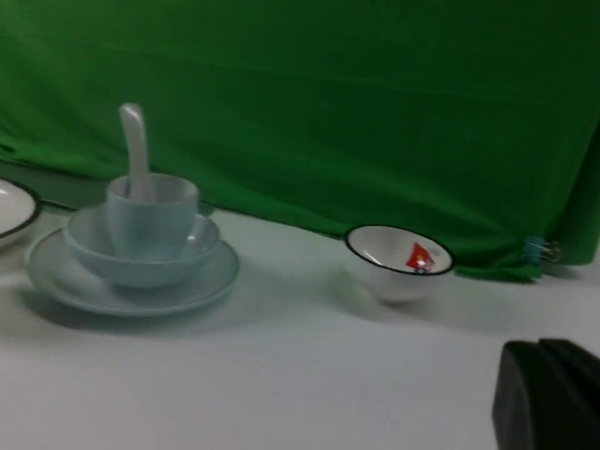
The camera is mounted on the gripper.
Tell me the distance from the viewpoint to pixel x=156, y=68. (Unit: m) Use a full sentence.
The camera is separated from pixel x=156, y=68 by 0.668 m.
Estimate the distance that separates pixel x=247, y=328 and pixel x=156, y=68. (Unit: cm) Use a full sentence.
The Euclidean distance from pixel x=247, y=328 to pixel x=156, y=68 measures 35.1 cm.
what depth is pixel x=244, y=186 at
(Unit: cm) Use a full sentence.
Relative to the camera, pixel x=244, y=186 sits at a depth of 69.5 cm.
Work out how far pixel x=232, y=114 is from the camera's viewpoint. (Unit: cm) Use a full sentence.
In this image, the depth of pixel x=232, y=114 is roughly 66.4 cm.
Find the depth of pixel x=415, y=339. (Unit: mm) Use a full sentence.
Pixel x=415, y=339 appears at a camera distance of 498 mm.
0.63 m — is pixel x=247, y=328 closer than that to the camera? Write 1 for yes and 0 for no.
1
